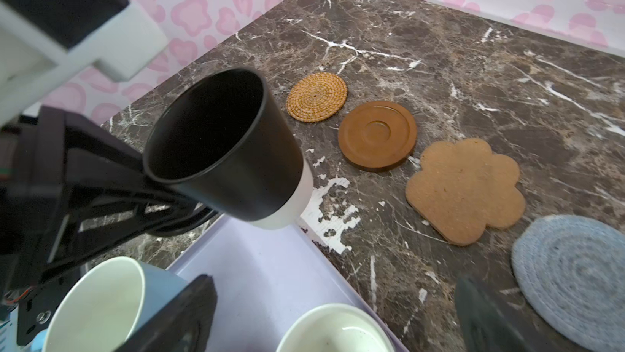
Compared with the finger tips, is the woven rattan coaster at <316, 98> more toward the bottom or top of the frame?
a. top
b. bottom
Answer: a. top
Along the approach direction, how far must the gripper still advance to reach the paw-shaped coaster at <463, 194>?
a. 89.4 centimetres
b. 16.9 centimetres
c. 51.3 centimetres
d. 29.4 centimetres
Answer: b. 16.9 centimetres
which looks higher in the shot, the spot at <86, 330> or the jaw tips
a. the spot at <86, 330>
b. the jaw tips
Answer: b. the jaw tips
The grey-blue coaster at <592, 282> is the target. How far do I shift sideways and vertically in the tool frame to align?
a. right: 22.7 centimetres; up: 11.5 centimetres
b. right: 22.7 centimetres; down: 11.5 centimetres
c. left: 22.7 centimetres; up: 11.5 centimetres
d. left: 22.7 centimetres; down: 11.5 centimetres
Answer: b. right: 22.7 centimetres; down: 11.5 centimetres
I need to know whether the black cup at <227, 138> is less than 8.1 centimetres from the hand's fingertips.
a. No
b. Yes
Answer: a. No
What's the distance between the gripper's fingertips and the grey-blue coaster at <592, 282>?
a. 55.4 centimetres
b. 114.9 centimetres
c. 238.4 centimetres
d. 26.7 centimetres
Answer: d. 26.7 centimetres
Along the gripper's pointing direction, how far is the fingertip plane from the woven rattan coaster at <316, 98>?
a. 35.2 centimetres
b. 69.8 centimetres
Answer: a. 35.2 centimetres
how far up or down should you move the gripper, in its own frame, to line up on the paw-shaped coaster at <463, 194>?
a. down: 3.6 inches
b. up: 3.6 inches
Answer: a. down: 3.6 inches
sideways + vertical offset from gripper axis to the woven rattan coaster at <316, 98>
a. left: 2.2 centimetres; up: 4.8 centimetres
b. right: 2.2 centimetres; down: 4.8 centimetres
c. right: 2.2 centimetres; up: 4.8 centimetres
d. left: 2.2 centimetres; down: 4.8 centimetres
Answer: d. left: 2.2 centimetres; down: 4.8 centimetres
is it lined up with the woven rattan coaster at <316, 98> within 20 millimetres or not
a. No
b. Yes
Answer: a. No
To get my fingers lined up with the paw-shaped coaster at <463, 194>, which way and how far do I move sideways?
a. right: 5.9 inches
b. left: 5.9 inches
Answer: a. right: 5.9 inches
